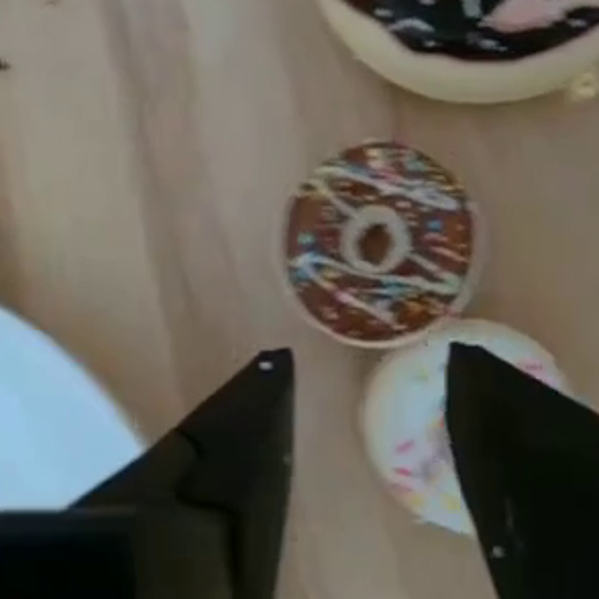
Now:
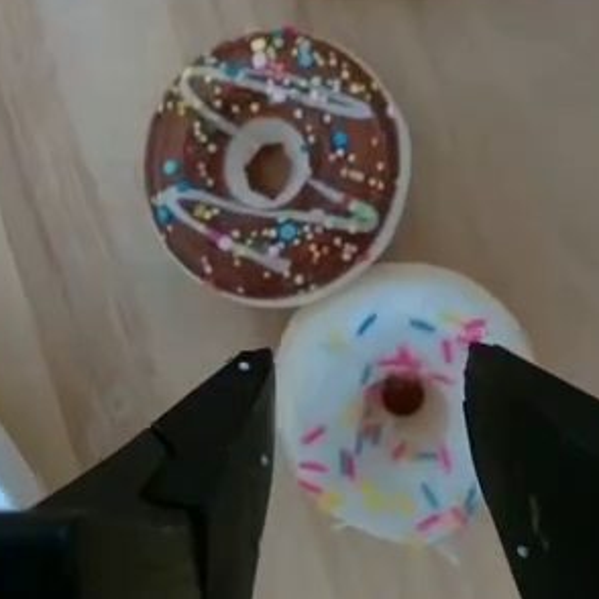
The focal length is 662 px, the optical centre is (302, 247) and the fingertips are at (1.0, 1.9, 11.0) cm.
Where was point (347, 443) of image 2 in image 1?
[427, 454]
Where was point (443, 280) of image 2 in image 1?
[502, 333]
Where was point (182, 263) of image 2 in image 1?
[308, 311]
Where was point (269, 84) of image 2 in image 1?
[383, 182]
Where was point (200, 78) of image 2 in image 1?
[331, 175]
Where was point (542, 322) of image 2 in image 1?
[580, 370]
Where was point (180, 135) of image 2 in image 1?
[313, 215]
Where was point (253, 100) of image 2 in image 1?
[369, 193]
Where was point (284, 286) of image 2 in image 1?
[385, 332]
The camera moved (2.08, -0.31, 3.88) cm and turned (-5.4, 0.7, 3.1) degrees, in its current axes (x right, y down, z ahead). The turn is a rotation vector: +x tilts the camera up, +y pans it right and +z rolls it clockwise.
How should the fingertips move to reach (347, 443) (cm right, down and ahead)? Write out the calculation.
In image 1: (427, 454)
Lens distortion: small
With the camera's turn undone = (427, 454) rotated by (5.4, -0.7, -3.1) degrees = (425, 380)
Shift in x = 425 - 347 = 78 px
Pixels from centre = 425 - 302 = 123 px
Depth = (focal length · move right - pixels from centre · move ahead) / shift = (662 · 2.08 - 123 · 3.88) / 78 = (1376.96 - 477.24) / 78 = 899.72 / 78 = 11.5 cm
Right of the camera = (x - centre x) · depth / focal length = (347 - 302) · 11.5 / 662 = 0.8 cm
Down from the camera = (y - centre y) · depth / focal length = (443 - 247) · 11.5 / 662 = 3.4 cm
Offset = (right, down, depth) - fingertips = (0.8, 3.4, 11.5) - (1.0, 1.9, 11.0) = (-0.2, 1.5, 0.5) cm
Would closing now pinch that exact spot? maybe
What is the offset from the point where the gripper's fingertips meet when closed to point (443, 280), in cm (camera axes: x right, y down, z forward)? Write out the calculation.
In image 1: (502, 333)
Lens distortion: small
With the camera's turn undone = (502, 333) rotated by (5.4, -0.7, -3.1) degrees = (494, 259)
Shift in x = 494 - 443 = 51 px
Pixels from centre = 494 - 302 = 192 px
Depth = (focal length · move right - pixels from centre · move ahead) / shift = (662 · 2.08 - 192 · 3.88) / 51 = (1376.96 - 744.96) / 51 = 632 / 51 = 12.4 cm
Right of the camera = (x - centre x) · depth / focal length = (443 - 302) · 12.4 / 662 = 2.6 cm
Down from the camera = (y - centre y) · depth / focal length = (280 - 247) · 12.4 / 662 = 0.6 cm
Offset = (right, down, depth) - fingertips = (2.6, 0.6, 12.4) - (1.0, 1.9, 11.0) = (1.6, -1.3, 1.4) cm
Would closing now pinch that exact spot? no
